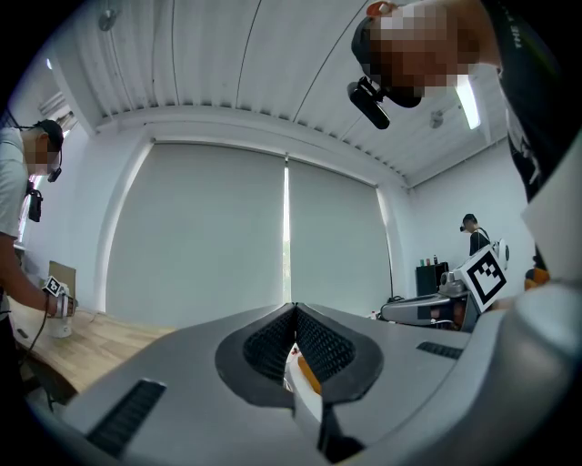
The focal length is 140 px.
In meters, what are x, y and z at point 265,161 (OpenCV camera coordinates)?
(-0.313, -0.888, 1.538)

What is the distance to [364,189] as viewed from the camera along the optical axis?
2.073 metres

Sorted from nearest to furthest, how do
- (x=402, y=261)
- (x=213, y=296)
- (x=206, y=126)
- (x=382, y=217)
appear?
(x=213, y=296) < (x=206, y=126) < (x=402, y=261) < (x=382, y=217)

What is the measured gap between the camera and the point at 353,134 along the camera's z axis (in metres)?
1.589

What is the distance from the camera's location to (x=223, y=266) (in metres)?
1.128

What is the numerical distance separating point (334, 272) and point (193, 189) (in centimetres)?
172.7

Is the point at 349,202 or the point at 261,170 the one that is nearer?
the point at 261,170

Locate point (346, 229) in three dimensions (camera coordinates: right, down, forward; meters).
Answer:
(0.695, -0.062, 1.693)

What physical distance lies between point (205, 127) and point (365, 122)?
196.7 cm

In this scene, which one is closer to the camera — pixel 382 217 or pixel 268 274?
pixel 268 274

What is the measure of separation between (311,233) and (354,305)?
1.024m

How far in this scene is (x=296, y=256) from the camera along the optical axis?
1362 millimetres

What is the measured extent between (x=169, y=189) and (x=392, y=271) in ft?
10.165

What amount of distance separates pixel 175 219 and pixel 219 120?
1195 millimetres

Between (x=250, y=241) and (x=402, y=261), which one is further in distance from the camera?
(x=402, y=261)

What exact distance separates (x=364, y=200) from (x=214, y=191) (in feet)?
6.782

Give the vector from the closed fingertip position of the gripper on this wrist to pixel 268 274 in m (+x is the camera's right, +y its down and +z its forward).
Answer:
(-0.226, 0.324, 1.152)

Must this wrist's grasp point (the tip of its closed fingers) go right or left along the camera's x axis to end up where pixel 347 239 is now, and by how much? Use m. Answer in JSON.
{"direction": "right", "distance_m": 0.701}

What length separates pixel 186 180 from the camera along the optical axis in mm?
1152

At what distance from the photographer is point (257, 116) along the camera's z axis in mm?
1307

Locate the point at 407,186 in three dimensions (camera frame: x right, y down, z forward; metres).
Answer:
(2.430, -1.018, 2.287)

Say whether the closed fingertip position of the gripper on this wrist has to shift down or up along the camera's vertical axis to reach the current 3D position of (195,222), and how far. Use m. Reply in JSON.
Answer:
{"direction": "up", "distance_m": 0.165}

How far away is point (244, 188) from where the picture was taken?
136.1cm

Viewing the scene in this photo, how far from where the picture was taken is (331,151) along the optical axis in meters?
1.701

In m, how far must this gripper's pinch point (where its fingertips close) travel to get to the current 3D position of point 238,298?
1.223

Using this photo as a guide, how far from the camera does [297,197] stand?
60.81 inches

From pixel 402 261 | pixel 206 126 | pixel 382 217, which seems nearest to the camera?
pixel 206 126
